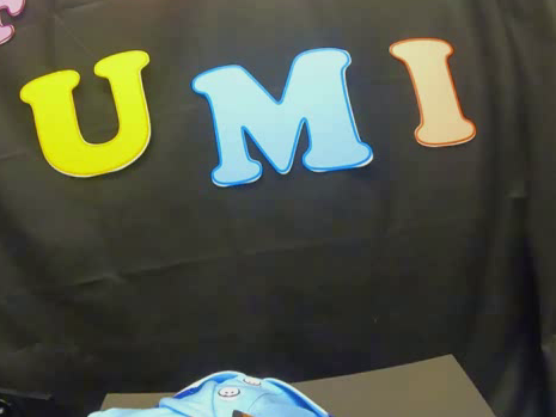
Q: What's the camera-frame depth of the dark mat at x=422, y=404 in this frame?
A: Roughly 315mm from the viewpoint.
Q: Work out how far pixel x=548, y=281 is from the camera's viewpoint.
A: Roughly 804mm.
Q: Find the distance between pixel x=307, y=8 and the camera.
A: Looks like 793mm.
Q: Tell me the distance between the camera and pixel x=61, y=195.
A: Its depth is about 831mm.
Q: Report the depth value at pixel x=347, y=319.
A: Pixel x=347, y=319 sits about 923mm away.
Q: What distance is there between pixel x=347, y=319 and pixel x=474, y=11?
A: Straight line: 1003mm.
